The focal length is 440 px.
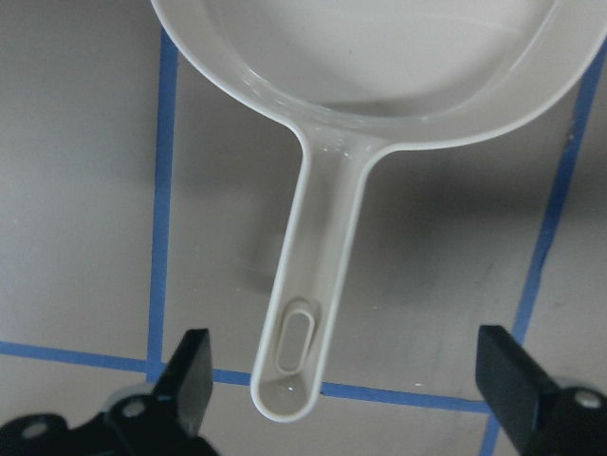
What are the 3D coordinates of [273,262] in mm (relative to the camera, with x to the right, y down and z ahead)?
(-23, 22, 276)

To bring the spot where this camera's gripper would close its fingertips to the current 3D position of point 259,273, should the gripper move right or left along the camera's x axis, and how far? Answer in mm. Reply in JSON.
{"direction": "left", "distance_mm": 44}

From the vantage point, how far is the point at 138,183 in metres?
0.265

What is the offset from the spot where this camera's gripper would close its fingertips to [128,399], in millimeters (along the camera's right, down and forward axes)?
(-52, -1, -62)

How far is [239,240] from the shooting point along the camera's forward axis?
273 millimetres

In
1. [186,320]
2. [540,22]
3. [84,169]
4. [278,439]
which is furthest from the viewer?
[278,439]

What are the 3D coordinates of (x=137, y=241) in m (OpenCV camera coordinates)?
(-0.107, 0.009, 0.273)

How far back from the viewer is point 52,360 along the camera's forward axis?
293 millimetres

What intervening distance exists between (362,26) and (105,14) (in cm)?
14.1

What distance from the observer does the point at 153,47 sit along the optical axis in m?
0.246

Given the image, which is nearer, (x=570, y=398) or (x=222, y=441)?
(x=570, y=398)

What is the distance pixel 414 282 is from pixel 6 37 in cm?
27.6

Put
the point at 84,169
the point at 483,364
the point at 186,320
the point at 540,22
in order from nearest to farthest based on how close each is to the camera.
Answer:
the point at 483,364
the point at 540,22
the point at 84,169
the point at 186,320

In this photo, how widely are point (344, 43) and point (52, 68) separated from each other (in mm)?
165

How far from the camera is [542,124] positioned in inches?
10.10

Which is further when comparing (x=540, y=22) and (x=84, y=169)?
(x=84, y=169)

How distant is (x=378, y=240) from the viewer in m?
0.273

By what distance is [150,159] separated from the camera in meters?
0.261

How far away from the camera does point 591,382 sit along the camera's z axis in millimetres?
298

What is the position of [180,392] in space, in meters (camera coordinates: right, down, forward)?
(-0.032, 0.041, 0.110)

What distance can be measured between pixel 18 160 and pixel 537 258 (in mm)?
320

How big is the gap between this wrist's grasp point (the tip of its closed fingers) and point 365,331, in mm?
134

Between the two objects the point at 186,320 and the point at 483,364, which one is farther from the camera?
the point at 186,320

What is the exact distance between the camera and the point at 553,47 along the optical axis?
9.33 inches

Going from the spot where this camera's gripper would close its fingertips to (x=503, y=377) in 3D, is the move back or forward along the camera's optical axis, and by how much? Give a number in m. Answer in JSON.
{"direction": "back", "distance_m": 0.035}

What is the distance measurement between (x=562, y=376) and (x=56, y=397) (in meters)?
0.342
